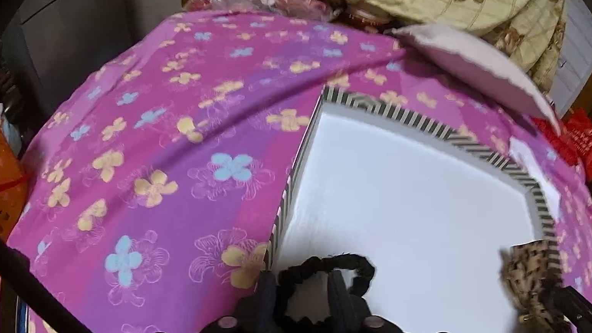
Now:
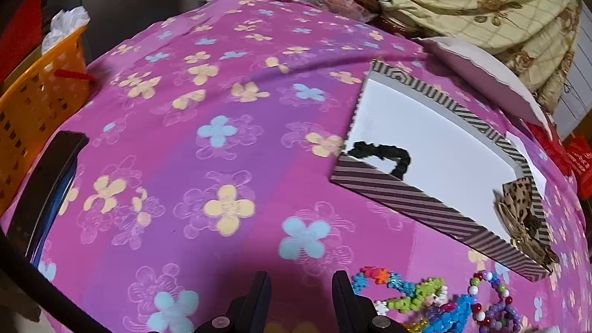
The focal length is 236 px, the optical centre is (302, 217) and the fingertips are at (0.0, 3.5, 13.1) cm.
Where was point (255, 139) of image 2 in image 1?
[161, 272]
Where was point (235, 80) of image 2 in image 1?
[135, 174]
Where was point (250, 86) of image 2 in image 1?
[156, 175]
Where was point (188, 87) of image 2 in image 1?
[97, 188]
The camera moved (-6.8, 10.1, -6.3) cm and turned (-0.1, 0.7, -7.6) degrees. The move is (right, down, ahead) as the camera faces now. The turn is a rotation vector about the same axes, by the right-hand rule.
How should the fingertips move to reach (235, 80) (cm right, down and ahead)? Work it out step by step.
Match in image 1: (135, 174)
Lens distortion: too large to triangulate
Depth ≈ 23.8 cm
Right of the camera ≈ -8.0 cm
Down from the camera ≈ -16.2 cm
Offset = (right, down, depth) - fingertips = (-8.0, -16.2, 23.8) - (0.0, 3.5, 13.1) = (-8.0, -19.7, 10.7) cm
Would closing now pinch that exact spot? no
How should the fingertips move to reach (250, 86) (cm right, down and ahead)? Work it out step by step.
Match in image 1: (156, 175)
Lens distortion: too large to triangulate
Depth ≈ 24.6 cm
Right of the camera ≈ -6.3 cm
Down from the camera ≈ -15.7 cm
Offset = (right, down, depth) - fingertips = (-6.3, -15.7, 24.6) - (0.0, 3.5, 13.1) = (-6.3, -19.2, 11.5) cm
Would closing now pinch that exact spot? no
